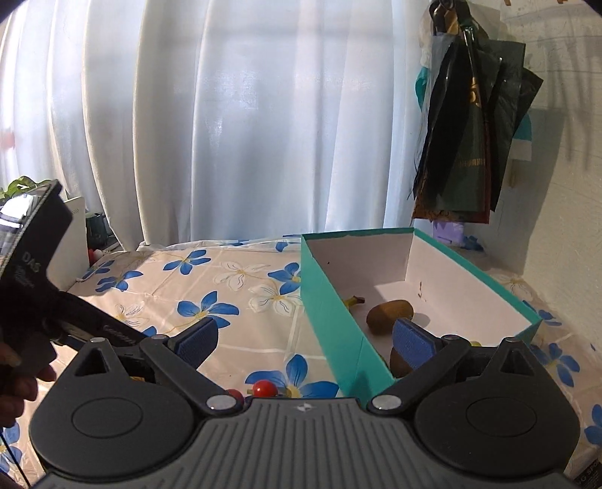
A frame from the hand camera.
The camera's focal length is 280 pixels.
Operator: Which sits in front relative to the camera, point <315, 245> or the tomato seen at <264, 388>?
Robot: tomato seen at <264, 388>
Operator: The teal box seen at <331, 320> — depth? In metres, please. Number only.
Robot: 0.299
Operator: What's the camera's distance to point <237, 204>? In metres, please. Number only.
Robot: 0.688
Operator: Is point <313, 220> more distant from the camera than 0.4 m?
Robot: Yes
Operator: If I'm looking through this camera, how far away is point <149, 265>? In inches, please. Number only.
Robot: 22.1
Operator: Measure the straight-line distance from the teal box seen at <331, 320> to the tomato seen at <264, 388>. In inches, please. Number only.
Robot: 4.1
